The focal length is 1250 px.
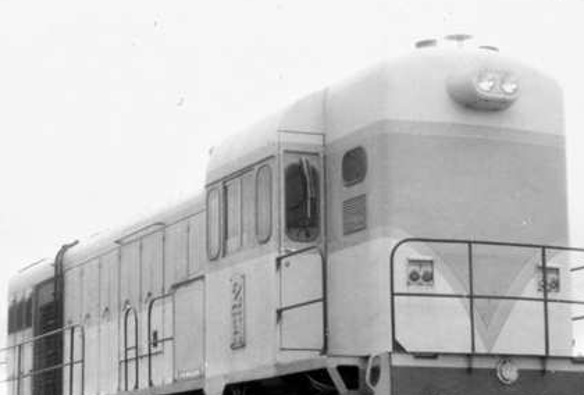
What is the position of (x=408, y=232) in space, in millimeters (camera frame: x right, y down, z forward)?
(1054, 322, 11359)

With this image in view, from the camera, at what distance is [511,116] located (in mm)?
12014

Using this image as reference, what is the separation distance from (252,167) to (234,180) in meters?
0.45

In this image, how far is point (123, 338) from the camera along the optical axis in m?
16.2

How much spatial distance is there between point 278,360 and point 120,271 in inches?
222

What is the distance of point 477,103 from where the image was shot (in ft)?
38.6

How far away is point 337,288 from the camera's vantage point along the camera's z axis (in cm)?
1175

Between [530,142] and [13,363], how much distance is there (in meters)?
11.2

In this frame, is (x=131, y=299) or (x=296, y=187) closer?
(x=296, y=187)

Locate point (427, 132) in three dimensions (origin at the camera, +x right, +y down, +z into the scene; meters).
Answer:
(1.26, -0.60, 11.63)

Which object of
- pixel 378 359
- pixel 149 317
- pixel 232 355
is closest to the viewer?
pixel 378 359

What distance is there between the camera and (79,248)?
1874cm

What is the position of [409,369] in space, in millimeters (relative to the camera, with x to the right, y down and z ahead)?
(984, 1437, 10424)

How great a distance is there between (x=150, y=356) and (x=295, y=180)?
13.2ft

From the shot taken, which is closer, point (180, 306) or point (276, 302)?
point (276, 302)

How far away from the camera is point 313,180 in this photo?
1209 centimetres

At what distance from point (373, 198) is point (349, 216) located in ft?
1.24

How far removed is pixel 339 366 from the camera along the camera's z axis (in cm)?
1091

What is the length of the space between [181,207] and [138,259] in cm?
150

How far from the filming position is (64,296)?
745 inches

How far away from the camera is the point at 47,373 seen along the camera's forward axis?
18918mm

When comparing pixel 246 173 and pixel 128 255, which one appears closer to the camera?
pixel 246 173

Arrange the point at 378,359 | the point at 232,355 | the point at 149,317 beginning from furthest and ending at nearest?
the point at 149,317 → the point at 232,355 → the point at 378,359
